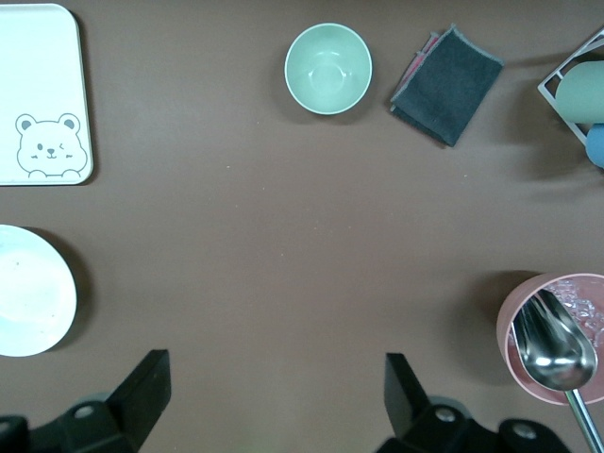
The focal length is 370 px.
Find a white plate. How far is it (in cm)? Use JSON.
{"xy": [36, 280], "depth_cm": 61.6}
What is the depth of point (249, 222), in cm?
59.2
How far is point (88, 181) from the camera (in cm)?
59.2
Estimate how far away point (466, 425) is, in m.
0.10
